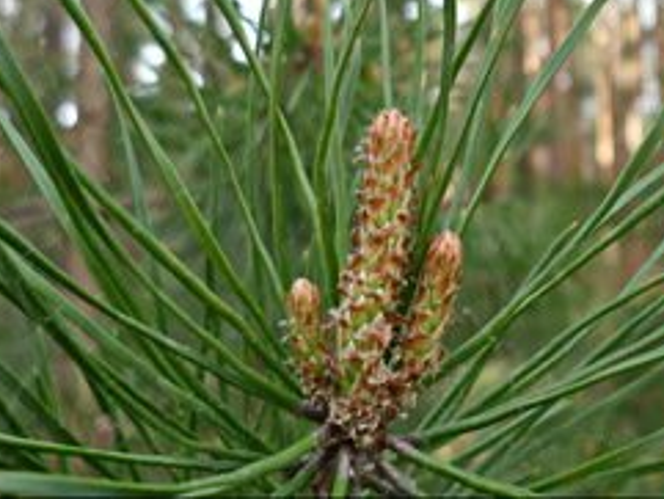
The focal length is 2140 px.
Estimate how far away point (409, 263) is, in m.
0.207
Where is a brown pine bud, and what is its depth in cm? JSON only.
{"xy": [376, 252], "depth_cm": 20.3}
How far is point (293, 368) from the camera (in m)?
0.210
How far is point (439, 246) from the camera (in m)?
0.204
